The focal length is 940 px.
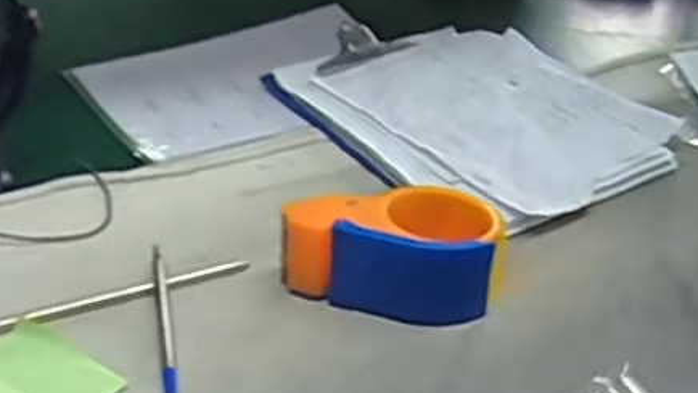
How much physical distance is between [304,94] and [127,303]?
0.315 metres

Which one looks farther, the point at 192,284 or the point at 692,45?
the point at 692,45

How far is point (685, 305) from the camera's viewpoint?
61.1cm

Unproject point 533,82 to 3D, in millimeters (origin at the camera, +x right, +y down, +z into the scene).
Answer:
(175, -108, 886)

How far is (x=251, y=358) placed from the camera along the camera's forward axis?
0.569 m

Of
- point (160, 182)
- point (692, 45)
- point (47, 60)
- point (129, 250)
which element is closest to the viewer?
point (129, 250)

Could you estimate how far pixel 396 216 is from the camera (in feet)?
1.979

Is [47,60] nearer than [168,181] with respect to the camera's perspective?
No

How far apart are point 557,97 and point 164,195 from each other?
371 millimetres

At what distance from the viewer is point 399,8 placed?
52.69 inches

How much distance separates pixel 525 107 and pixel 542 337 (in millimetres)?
314

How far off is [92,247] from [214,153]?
164 mm

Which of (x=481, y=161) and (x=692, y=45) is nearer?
(x=481, y=161)

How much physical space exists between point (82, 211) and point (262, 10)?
2.463 feet

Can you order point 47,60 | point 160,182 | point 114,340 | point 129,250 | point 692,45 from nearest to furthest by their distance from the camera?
point 114,340
point 129,250
point 160,182
point 692,45
point 47,60

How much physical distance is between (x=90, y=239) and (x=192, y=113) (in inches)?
8.27

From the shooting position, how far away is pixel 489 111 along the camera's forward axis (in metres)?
0.827

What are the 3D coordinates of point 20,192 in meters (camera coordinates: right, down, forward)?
(-0.242, -0.003, 0.700)

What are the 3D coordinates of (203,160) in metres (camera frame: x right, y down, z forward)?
(-0.121, -0.030, 0.783)

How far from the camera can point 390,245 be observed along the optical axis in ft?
1.898

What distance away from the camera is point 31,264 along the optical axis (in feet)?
2.095

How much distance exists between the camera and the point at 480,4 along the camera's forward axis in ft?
4.249

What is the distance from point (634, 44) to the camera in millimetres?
1027
